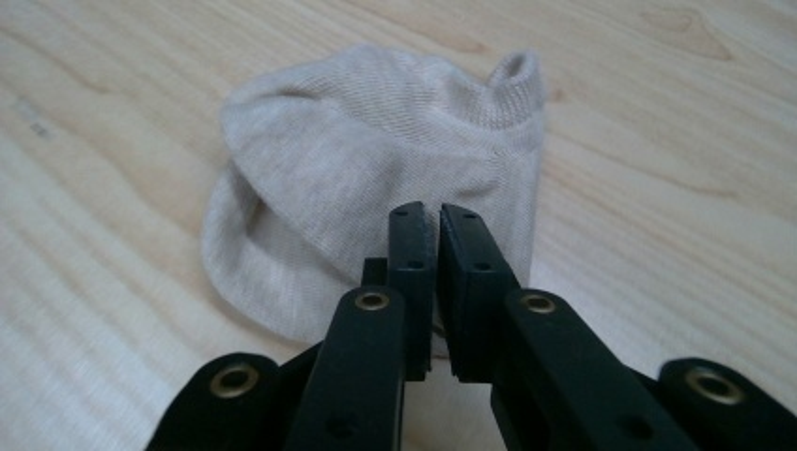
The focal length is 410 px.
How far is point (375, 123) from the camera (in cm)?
10.2
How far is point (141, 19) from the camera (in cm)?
14.2
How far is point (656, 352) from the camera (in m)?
0.114
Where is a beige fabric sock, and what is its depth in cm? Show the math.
Position in the image: (367, 130)
Opposite edges: (217, 187), (532, 202)
Size in pixels = √((532 - 217)² + (202 - 187)²) = 315 px
Physical size ≈ 8.3 cm
Depth = focal length × physical size / size in pixels = 410 × 8.3 / 315 = 10.8 cm
